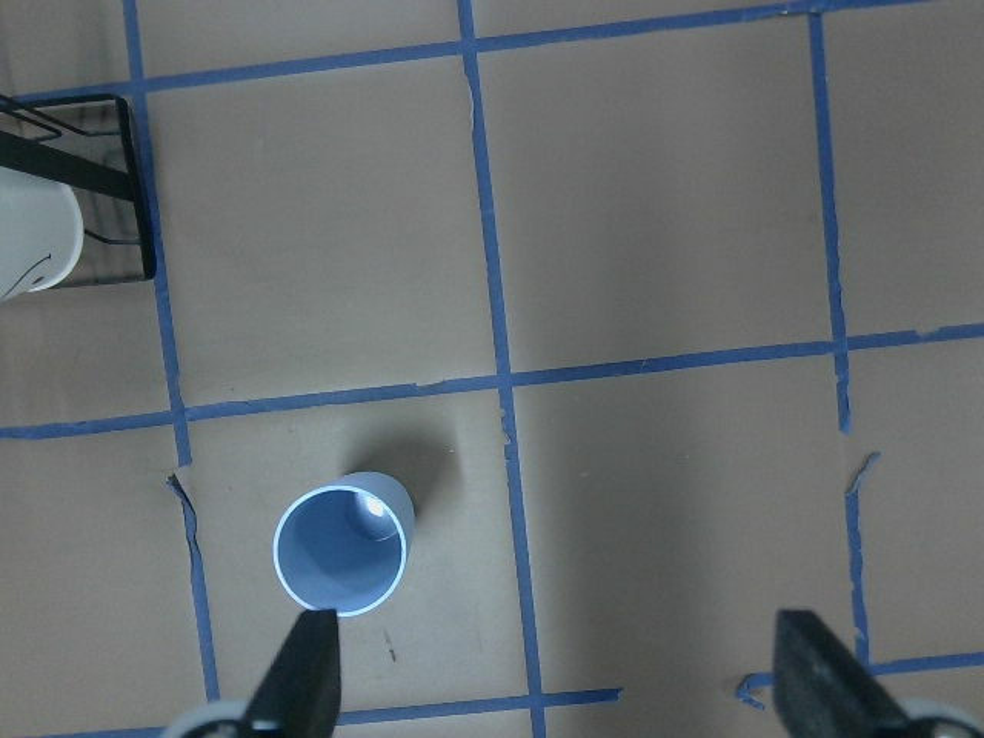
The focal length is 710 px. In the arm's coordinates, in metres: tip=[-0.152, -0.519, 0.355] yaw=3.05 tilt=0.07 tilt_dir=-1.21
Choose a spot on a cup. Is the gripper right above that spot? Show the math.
Cup: pixel (343, 537)
Going straight down, the gripper lands at: (528, 429)
Gap right in the picture ≈ -0.134 m
Gap up in the picture ≈ -0.075 m
Picture right, in the arm's axes = (cos(yaw), sin(yaw)) = (cos(3.05), sin(3.05)) = (-0.996, 0.091)
Picture up, in the arm's axes = (-sin(yaw), cos(yaw)) = (-0.091, -0.996)
Move = gap right × picture right + gap up × picture up = -0.134 × (-0.996, 0.091) + (-0.075) × (-0.091, -0.996) = (0.140, 0.063) m
Goal = tip + move = (-0.152, -0.519) + (0.140, 0.063) = (-0.012, -0.456) m
Distance to move = √(0.140² + 0.063²) = 0.154 m
Lined up (within 0.02 m)? 0.154 ≥ 0.02, so no
